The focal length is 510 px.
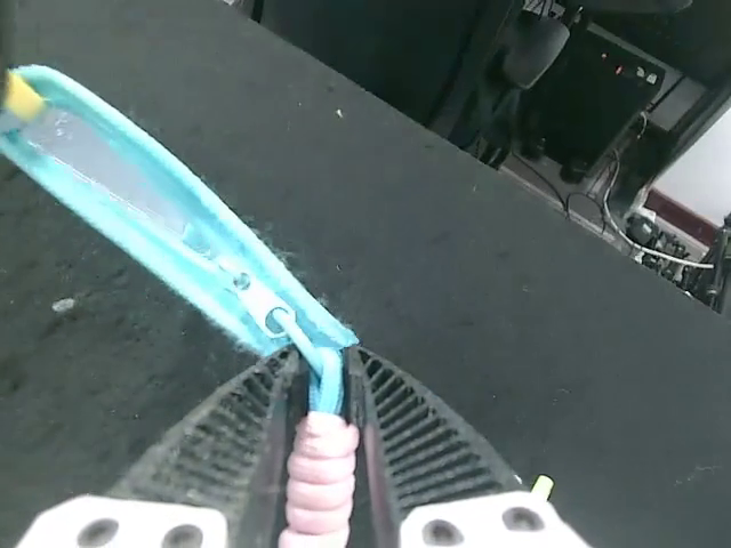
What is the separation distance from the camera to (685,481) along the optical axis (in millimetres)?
342

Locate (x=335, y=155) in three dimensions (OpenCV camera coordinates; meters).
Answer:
(-0.037, -0.101, 0.439)

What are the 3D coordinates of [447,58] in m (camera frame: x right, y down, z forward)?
(0.099, -0.310, 0.742)

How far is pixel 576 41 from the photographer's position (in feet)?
4.916

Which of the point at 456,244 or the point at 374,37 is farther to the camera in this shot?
the point at 374,37

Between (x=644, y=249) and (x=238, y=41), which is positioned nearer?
(x=238, y=41)

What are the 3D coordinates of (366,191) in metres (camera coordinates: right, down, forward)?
(-0.010, -0.069, 0.423)

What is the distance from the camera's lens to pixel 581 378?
36.8 cm

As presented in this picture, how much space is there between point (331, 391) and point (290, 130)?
13.94 inches

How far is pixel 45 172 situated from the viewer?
0.149 meters

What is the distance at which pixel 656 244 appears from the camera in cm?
159.2

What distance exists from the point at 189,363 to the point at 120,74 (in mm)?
273

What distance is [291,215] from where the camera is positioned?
0.390 meters

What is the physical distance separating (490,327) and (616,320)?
4.40 inches

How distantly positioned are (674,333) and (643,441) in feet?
0.355

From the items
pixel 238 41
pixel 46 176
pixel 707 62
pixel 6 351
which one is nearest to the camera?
pixel 46 176

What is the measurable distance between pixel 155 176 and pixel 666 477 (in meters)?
0.357

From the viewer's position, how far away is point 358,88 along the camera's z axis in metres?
0.499

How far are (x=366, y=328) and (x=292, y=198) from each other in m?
0.123

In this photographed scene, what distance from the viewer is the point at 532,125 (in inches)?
66.65

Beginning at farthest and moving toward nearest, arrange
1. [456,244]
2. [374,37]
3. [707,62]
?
[707,62], [374,37], [456,244]

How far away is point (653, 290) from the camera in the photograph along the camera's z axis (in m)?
0.439

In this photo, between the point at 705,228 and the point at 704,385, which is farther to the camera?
the point at 705,228
